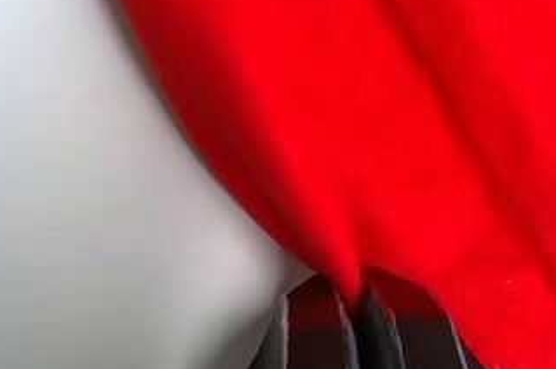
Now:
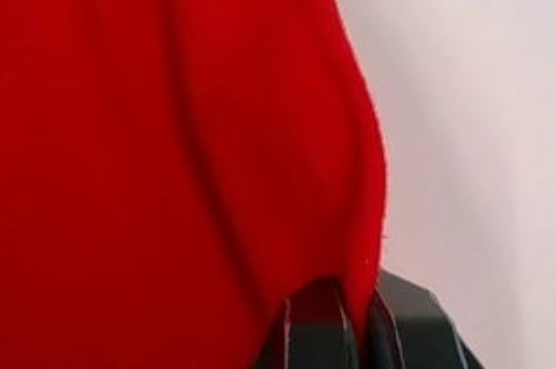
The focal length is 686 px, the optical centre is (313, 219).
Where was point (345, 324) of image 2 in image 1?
on the gripper
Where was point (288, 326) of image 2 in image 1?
on the gripper
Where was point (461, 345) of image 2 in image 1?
on the gripper
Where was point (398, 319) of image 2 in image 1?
on the gripper
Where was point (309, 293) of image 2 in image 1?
on the gripper
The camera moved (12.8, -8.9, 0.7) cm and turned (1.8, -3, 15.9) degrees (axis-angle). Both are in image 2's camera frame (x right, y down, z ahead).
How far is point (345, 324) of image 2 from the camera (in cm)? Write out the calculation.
Same point in image 1: it moves with the camera, so can't triangulate
Depth by eye ≈ 7.3 cm
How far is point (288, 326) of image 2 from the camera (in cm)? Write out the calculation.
Same point in image 1: it moves with the camera, so can't triangulate
Depth by eye ≈ 7.3 cm
